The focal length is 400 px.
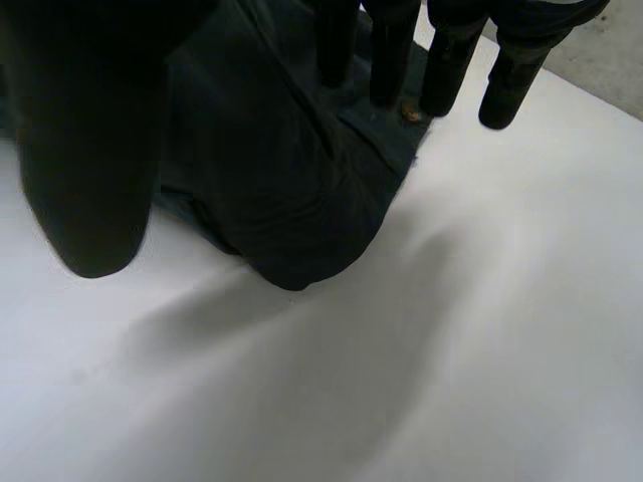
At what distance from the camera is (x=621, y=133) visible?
441 mm

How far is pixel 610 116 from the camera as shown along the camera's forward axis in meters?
0.478

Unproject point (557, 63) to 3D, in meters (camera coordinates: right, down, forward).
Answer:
(0.332, -0.242, 0.544)

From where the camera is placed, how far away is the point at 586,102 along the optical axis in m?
0.492

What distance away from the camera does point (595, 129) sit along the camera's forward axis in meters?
0.422

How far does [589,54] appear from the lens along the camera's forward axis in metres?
0.518

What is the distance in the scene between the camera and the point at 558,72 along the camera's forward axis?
0.547 m

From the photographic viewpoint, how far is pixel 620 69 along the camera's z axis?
1.651 ft

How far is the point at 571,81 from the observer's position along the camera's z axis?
0.542 meters

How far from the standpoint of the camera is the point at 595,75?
522mm
